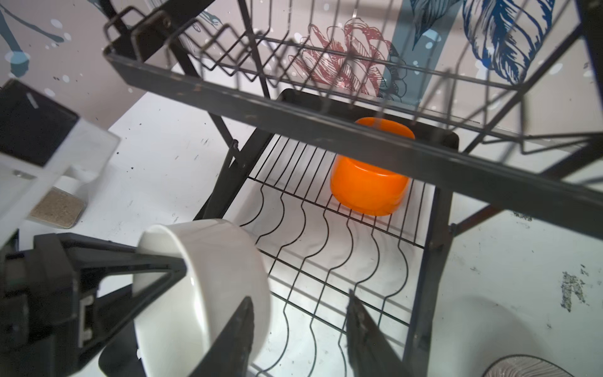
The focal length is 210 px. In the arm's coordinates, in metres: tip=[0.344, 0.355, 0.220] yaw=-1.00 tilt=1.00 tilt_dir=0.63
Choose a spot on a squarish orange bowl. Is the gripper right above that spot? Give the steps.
Squarish orange bowl: pixel (369, 188)
Going straight down, the gripper lands at: (311, 313)
Gap right in the image ≈ 0.077 m
Gap up in the image ≈ 0.124 m
Image right, in the arm's axes = (cos(yaw), sin(yaw)) = (cos(-1.00), sin(-1.00)) = (0.540, -0.841)
Image up, in the arm's axes = (-sin(yaw), cos(yaw)) = (0.841, 0.540)
Move = gap right * image right + gap up * image up = 0.077 * (0.540, -0.841) + 0.124 * (0.841, 0.540) = (0.146, 0.002) m
Target = tip + move = (0.344, 0.355) + (0.146, 0.002) = (0.490, 0.357) m
Length of the move = sqrt(0.146^2 + 0.002^2) = 0.146 m
Lined up (within 0.02 m)? 0.146 >= 0.02, so no
